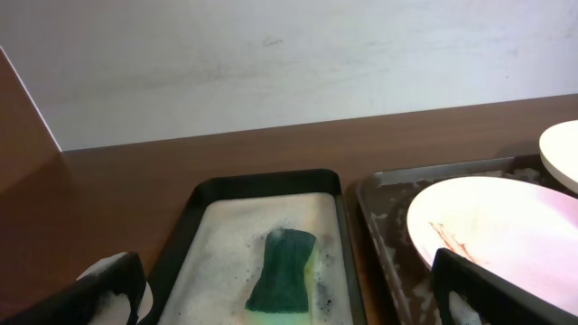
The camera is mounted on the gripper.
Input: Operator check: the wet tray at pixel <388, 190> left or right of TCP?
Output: right
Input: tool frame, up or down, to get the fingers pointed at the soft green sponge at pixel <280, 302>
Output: down
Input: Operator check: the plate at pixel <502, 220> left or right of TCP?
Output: right
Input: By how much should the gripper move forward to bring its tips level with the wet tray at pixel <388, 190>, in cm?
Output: around 26.4 centimetres
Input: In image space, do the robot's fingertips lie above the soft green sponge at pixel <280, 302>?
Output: yes
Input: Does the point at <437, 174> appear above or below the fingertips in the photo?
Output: above
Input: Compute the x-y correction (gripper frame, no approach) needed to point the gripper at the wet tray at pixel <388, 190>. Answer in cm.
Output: right: 13.2 centimetres and down: 13.1 centimetres
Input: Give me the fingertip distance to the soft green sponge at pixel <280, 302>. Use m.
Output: around 0.160 metres
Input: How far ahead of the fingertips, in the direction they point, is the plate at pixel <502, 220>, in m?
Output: around 0.186 metres
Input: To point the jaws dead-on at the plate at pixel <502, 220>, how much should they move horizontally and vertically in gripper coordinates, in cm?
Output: right: 23.2 centimetres and down: 12.3 centimetres
